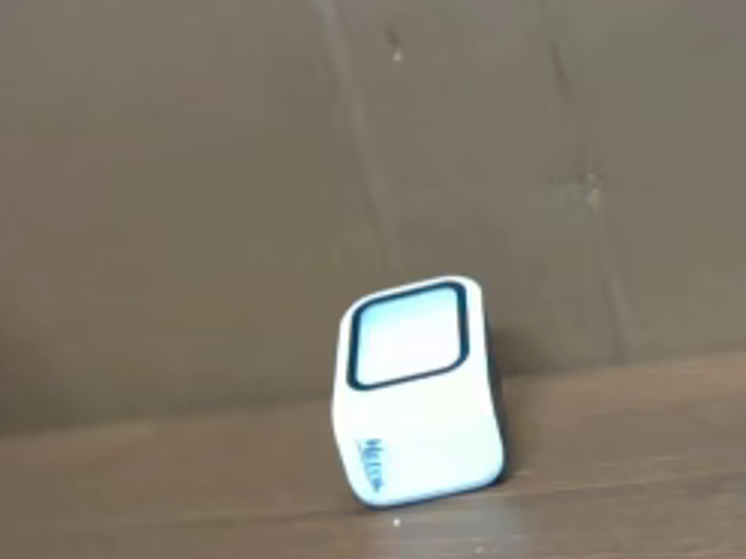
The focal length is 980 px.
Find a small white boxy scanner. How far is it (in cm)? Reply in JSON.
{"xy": [419, 413], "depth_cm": 52.9}
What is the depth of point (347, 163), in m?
0.651
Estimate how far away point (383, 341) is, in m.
0.574
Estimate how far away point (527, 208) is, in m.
0.628
